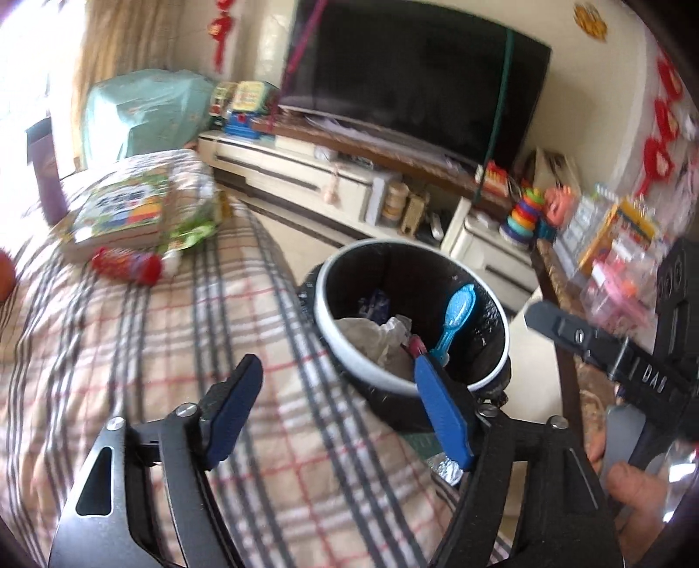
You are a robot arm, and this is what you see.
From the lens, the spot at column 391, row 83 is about 0.928 m away.
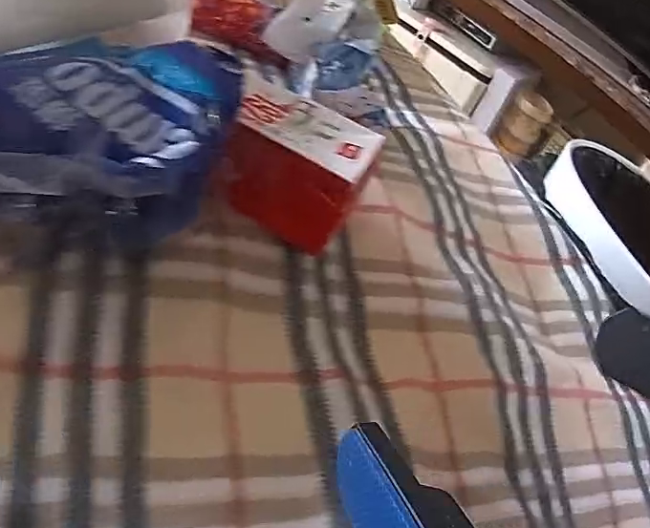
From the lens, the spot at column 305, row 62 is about 0.253 m away.
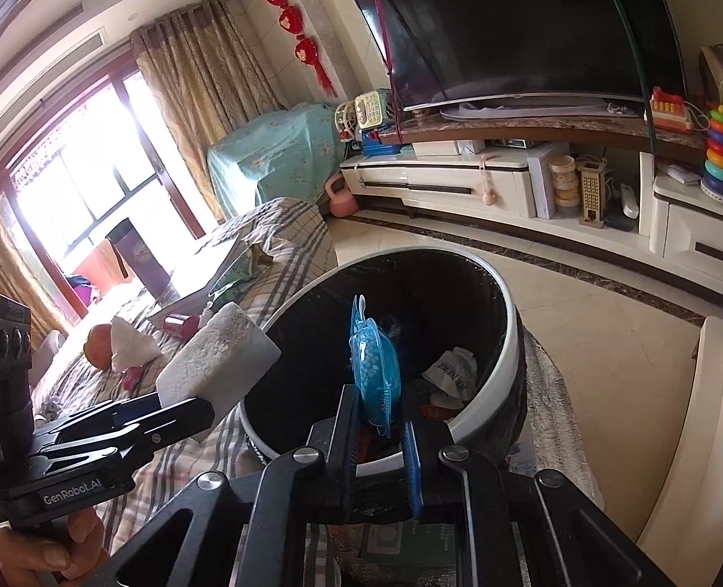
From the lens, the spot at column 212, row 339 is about 0.173 m away.
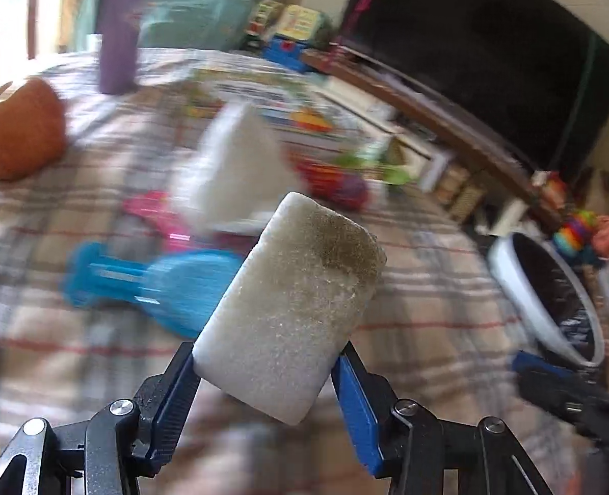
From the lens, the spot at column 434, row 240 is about 0.276 m away.
